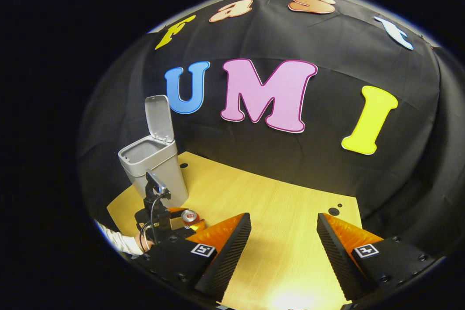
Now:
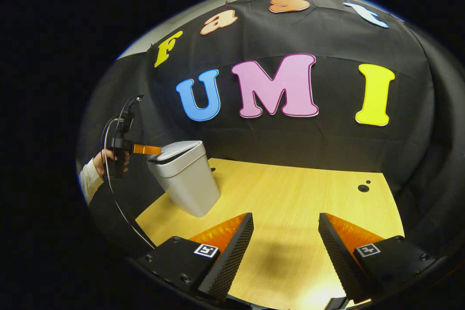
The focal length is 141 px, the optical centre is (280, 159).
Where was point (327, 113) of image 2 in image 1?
[313, 133]
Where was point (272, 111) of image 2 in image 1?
[254, 118]
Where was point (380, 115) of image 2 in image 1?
[368, 144]
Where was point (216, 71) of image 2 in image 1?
[208, 64]
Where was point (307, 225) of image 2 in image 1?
[269, 243]
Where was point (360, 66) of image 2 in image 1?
[364, 87]
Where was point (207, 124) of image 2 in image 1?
[185, 118]
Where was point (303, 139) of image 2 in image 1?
[281, 153]
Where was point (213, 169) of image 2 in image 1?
[184, 165]
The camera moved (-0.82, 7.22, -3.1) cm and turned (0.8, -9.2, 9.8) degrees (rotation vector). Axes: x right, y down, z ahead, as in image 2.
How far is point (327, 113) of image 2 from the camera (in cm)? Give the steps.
Match in image 1: (313, 133)
Lens distortion: too large to triangulate
Depth ≈ 50.5 cm
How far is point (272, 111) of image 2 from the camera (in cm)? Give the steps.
Match in image 1: (254, 118)
Lens distortion: too large to triangulate
Depth ≈ 56.4 cm
